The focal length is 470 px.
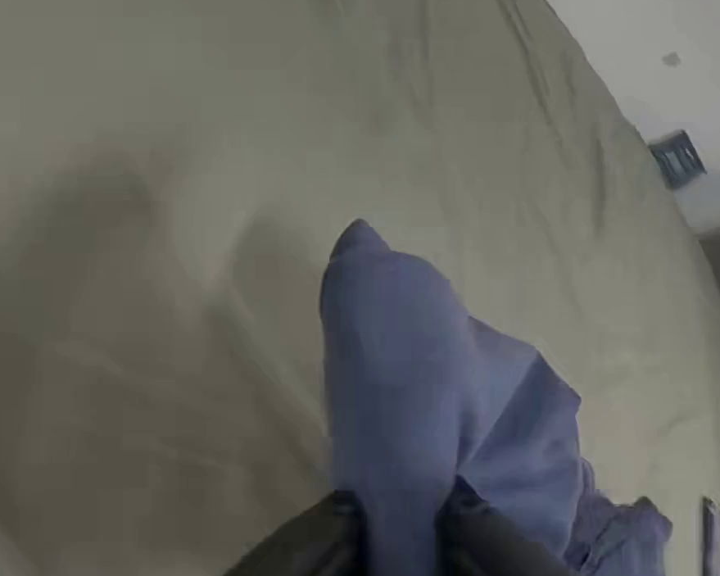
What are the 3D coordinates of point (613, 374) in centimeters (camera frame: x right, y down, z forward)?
(24.7, 8.7, 40.7)

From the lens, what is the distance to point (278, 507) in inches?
6.72

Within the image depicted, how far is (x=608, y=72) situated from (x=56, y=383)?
4.146 ft

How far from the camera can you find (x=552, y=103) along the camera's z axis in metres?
0.53

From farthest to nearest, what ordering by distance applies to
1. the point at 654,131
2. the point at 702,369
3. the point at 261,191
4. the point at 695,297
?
the point at 654,131 → the point at 695,297 → the point at 702,369 → the point at 261,191

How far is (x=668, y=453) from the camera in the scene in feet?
1.53

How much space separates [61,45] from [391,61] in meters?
0.22

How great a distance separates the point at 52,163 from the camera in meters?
0.15

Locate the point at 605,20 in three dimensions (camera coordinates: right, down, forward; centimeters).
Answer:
(57.0, -64.3, 88.1)

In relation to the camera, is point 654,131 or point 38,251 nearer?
point 38,251

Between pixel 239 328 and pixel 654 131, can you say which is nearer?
pixel 239 328

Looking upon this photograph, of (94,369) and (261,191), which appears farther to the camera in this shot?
(261,191)

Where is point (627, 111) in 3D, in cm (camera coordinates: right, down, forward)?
(71.2, -48.1, 105.6)

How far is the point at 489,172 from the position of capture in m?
0.35

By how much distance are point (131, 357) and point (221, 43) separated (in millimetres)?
161

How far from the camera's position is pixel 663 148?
1103mm

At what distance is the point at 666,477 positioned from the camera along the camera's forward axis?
1.471 ft

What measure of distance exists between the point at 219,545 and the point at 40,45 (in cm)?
21.1

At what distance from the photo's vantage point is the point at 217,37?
21.2 cm

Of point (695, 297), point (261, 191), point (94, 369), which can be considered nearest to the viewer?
point (94, 369)

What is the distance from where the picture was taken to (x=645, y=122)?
1064 millimetres

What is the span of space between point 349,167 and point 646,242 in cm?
61.3

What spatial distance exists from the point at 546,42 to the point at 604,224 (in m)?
0.36
